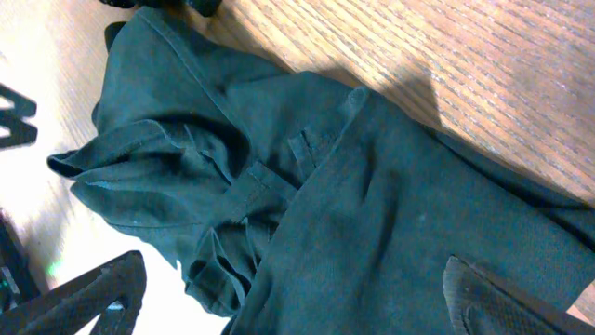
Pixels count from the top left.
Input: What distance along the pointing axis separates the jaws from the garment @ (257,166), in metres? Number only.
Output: 0.121
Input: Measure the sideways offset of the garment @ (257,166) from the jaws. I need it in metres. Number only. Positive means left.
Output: 0.027
